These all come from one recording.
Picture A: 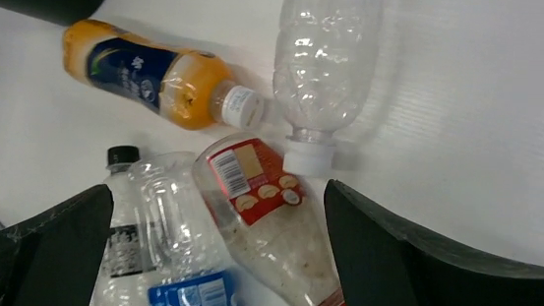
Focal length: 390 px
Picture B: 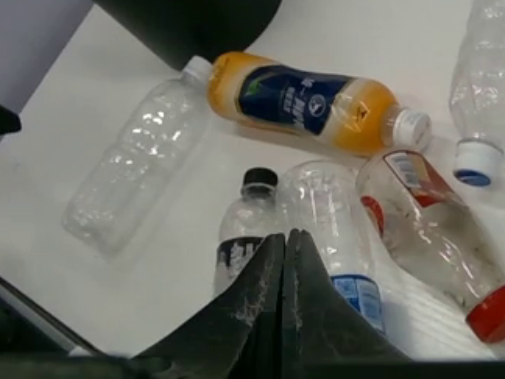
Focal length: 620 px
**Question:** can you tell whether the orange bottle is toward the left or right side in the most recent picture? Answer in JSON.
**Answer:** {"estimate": "right"}

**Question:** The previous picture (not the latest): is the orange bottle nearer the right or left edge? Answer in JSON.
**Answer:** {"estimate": "left"}

